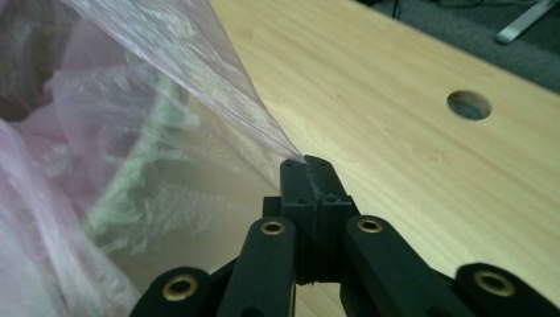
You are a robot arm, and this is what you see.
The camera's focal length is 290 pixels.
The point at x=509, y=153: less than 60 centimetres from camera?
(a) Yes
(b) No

a

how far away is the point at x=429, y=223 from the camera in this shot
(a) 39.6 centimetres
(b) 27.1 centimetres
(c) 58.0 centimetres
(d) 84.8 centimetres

b

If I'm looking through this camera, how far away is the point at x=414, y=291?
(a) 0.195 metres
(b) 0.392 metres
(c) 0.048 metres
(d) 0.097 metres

c

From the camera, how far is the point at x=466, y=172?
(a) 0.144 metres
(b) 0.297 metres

b

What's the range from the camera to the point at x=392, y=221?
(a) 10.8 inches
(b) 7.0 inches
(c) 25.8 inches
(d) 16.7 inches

a

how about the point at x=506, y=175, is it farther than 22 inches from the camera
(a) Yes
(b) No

b

